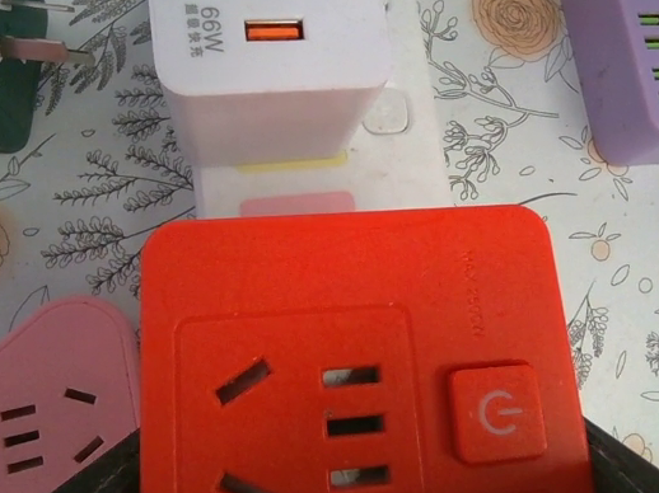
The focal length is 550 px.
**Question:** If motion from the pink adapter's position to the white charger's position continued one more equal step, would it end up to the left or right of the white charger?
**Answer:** right

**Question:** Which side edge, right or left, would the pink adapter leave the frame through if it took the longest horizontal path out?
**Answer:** right

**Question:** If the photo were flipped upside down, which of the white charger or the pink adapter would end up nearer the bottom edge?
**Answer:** the white charger

